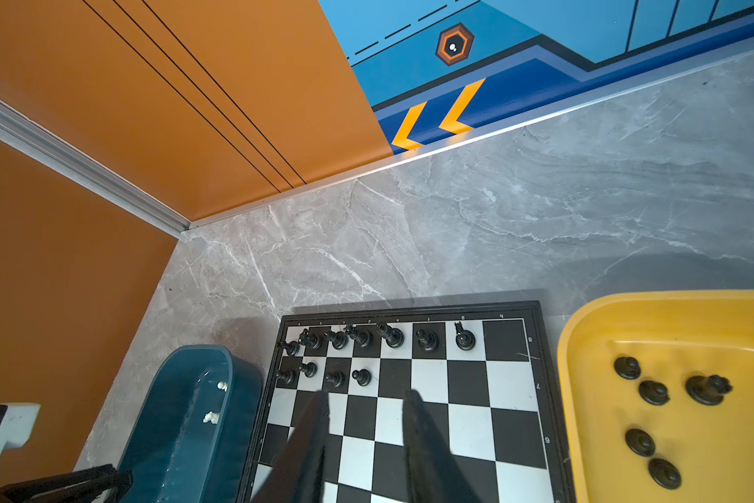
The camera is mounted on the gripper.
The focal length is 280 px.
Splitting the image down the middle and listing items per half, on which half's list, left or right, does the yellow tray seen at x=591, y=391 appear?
right

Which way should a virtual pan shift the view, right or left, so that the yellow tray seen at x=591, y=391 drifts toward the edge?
left

